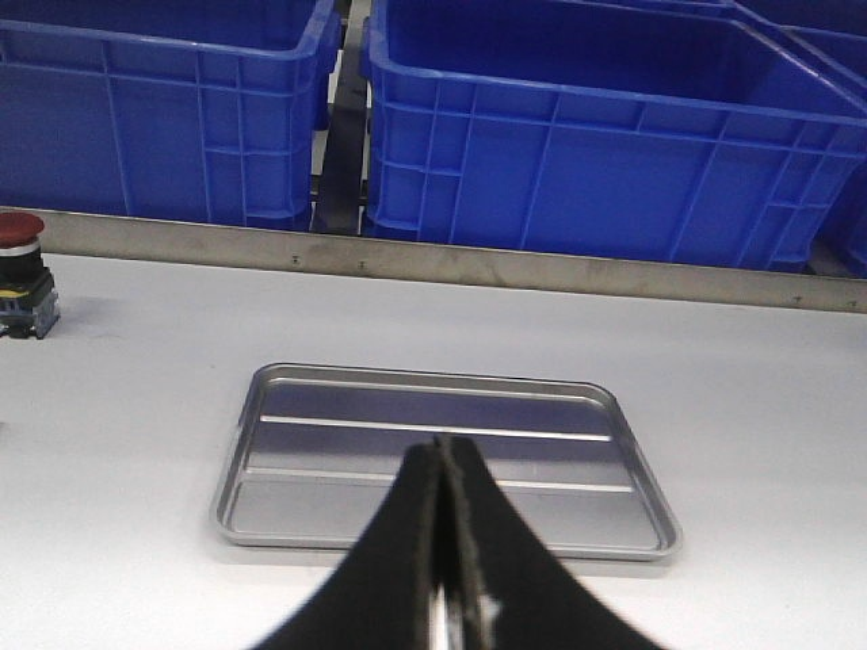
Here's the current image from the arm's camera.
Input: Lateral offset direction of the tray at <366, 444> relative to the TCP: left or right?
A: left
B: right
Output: A
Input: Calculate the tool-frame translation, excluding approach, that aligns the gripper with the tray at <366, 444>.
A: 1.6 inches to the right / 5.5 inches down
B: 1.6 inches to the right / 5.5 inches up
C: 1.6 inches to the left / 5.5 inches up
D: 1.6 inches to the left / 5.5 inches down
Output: D
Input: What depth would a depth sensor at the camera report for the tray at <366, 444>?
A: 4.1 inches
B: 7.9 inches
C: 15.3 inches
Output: C
